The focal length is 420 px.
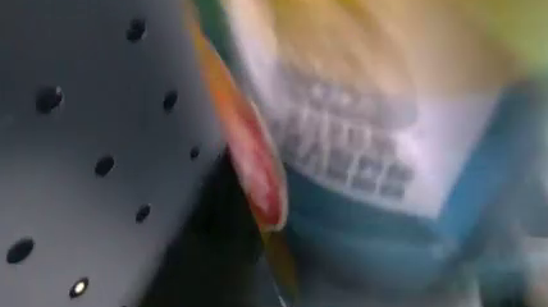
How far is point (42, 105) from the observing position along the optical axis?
0.089 metres

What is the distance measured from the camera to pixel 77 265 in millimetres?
115

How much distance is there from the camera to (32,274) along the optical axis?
10.4 cm

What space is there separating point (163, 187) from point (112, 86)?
0.040 metres

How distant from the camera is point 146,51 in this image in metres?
0.106

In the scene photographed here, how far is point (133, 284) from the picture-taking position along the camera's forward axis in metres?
0.139

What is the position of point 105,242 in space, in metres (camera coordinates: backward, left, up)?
(-0.120, 0.044, -0.024)

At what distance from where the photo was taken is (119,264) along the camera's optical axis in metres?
0.129

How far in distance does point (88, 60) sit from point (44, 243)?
0.142 feet

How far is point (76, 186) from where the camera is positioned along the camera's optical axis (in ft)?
0.342

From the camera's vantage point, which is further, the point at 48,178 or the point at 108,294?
the point at 108,294

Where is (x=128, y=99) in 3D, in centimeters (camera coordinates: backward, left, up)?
(-10.7, 3.5, 1.3)

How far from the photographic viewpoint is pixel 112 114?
0.105m

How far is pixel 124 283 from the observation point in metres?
0.134

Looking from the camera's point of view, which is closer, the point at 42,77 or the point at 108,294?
the point at 42,77

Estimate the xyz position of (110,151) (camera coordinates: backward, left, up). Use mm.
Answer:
(-109, 39, 1)

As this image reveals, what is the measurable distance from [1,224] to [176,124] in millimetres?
48

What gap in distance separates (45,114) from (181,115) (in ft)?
0.135

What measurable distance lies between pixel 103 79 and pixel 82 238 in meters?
0.041

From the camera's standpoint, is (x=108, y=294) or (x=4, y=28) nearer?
(x=4, y=28)
